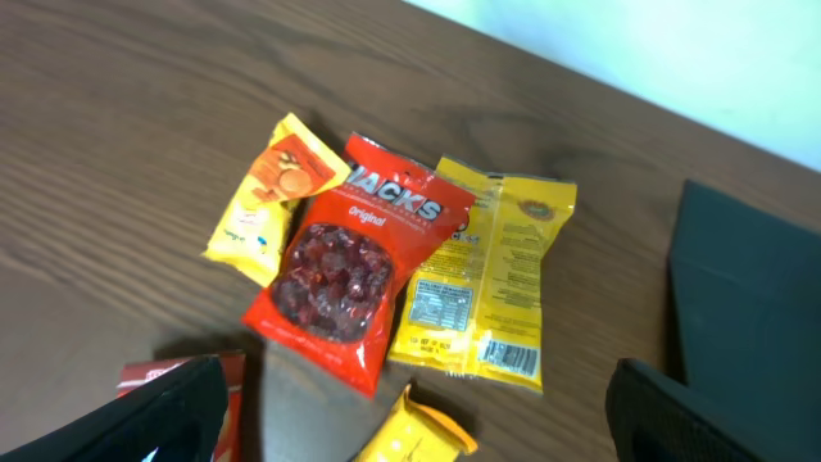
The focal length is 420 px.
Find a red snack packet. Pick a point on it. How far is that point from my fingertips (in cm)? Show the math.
Where the fingertips would meet: at (409, 378), depth ≈ 9.5 cm
Red snack packet: at (380, 220), depth ≈ 30.7 cm
Ahead = object depth - fingertip depth = 30.7 - 9.5 = 21.2 cm
Right of the fingertips ≈ -2.4 cm
Down from the fingertips ≈ -4.2 cm
Total distance = sqrt(ahead^2 + right^2 + down^2) = sqrt(21.2^2 + (-2.4)^2 + (-4.2)^2) = 21.7 cm
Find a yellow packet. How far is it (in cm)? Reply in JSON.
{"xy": [468, 334], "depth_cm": 29.6}
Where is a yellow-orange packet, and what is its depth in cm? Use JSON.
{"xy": [420, 435], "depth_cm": 27.8}
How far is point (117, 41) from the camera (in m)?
0.361
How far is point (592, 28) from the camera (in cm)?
36.2
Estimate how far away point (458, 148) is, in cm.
36.3
